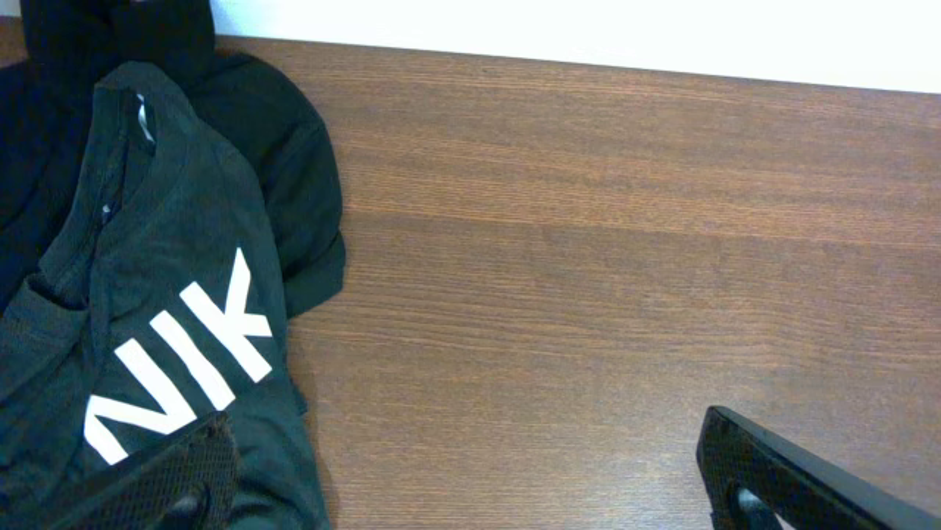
Q1. I'd like the distance from the camera to the T-shirt at [144, 318].
A1. 33.9 cm

Q2. How far left/right must the TCP travel to sit in line with the T-shirt at [144, 318]?
A2. left 23.4 cm

